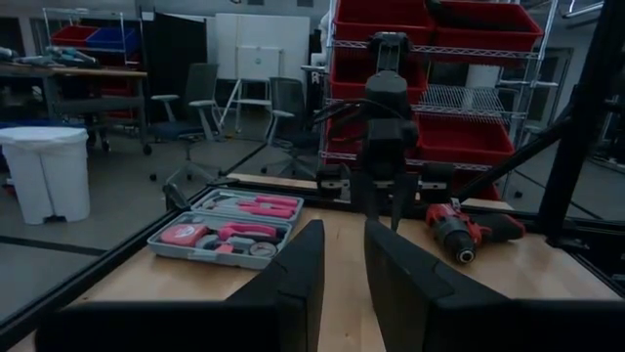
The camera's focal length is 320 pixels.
Operator: Which is nearer to the camera, would you say: pixel (274, 167) or pixel (145, 211)?
Robot: Pixel (145, 211)
Operator: Based on this photo, what's the distance between pixel (274, 167) and pixel (605, 210) (metres)?
Robot: 3.22 m
Operator: Tell me if pixel (52, 77) is beyond 1 m from the camera. Reply YES or NO.
Robot: YES
Operator: Estimate the distance that separates pixel (212, 258) and pixel (611, 190). Give it in metres.
Robot: 4.61 m
